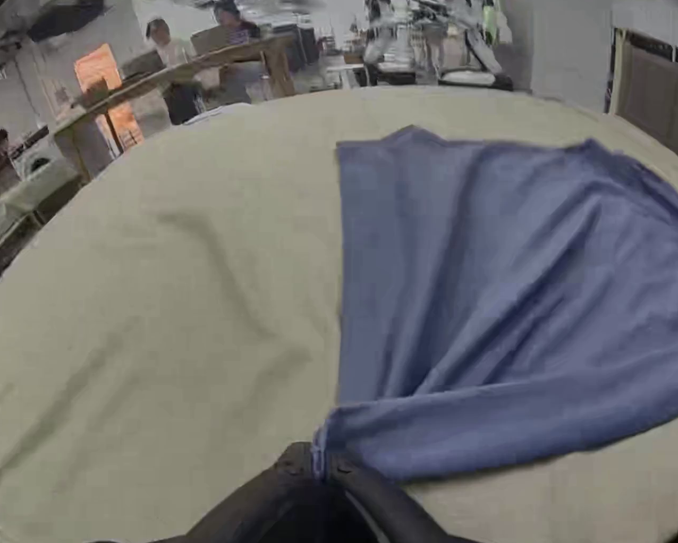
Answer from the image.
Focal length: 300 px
Which one is closer to the lens, the point at (x=390, y=268) or the point at (x=527, y=131), in this image? Format: JSON
=> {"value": "point at (x=390, y=268)"}
Which object has the greater depth, the point at (x=260, y=397) or the point at (x=259, y=243)? Format: JSON
=> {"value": "point at (x=259, y=243)"}
How far into the scene is the point at (x=138, y=227), counting from the camera in inches? Roughly is fine. Format: JSON
=> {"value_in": 14}
Based on this photo, what's the distance between the point at (x=138, y=227) and the point at (x=527, y=131) in inches? Roughly is fine. Format: JSON
=> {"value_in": 28}
